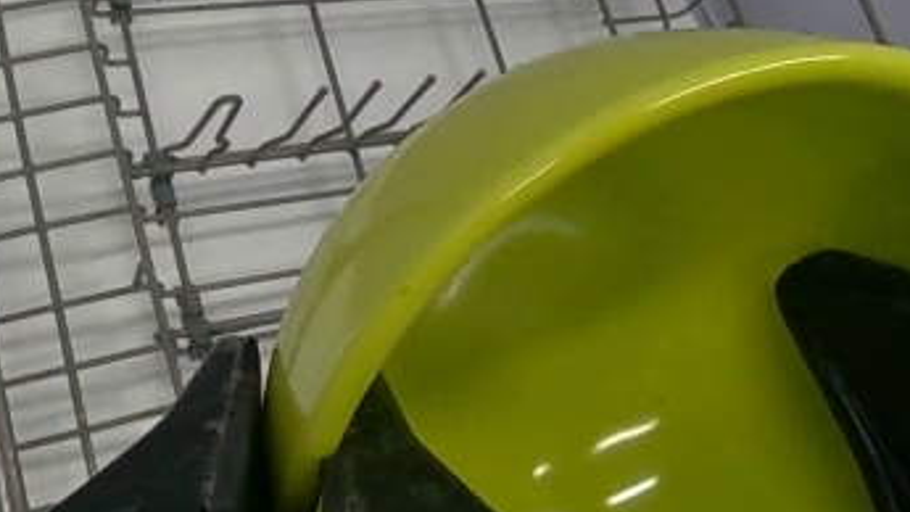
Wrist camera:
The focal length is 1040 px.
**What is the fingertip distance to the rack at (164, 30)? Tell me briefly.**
Looks like 449 mm.

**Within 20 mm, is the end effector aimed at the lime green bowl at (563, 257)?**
no

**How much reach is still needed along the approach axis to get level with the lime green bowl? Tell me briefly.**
Around 21 mm forward.

